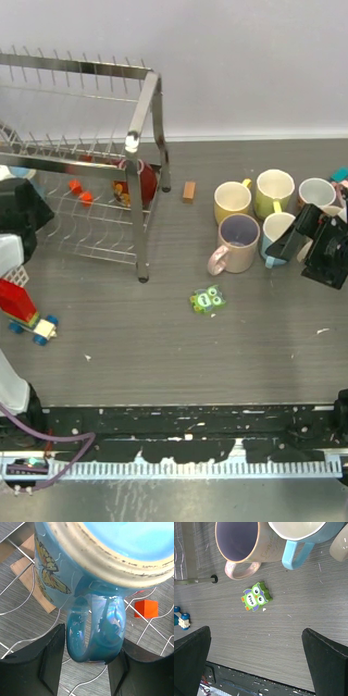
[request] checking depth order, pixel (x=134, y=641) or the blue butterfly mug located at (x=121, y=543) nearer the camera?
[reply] the blue butterfly mug located at (x=121, y=543)
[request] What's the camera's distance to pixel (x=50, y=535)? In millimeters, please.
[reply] approx. 65 mm
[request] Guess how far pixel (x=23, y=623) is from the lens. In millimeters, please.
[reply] approx. 200 mm
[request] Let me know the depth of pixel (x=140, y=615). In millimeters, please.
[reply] approx. 241 mm
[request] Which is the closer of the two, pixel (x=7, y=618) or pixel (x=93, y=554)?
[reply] pixel (x=93, y=554)
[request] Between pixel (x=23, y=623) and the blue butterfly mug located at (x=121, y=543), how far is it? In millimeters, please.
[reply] approx. 173 mm
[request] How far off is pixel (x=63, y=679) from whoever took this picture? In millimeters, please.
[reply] approx. 207 mm
